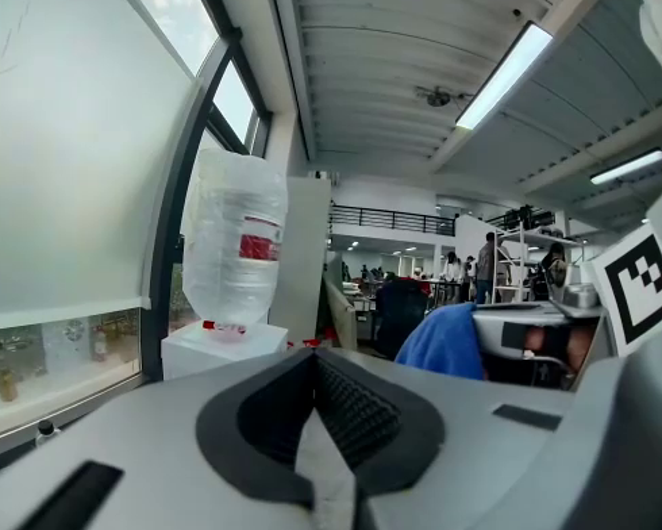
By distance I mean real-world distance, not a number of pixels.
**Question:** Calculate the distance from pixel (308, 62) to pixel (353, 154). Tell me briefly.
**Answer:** Somewhere around 169 cm.

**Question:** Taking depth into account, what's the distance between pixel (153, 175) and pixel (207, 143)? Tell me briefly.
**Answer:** Best guess: 52 cm.

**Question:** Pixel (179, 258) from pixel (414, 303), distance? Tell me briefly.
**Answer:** 215 cm

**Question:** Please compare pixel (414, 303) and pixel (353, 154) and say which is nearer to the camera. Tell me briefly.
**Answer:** That's pixel (414, 303).

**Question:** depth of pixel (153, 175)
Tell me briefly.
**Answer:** Roughly 68 cm.

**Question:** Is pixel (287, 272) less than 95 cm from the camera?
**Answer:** no

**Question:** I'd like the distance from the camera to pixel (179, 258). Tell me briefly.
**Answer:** 84 cm, roughly.

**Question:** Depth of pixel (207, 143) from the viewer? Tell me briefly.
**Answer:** That's 104 cm.

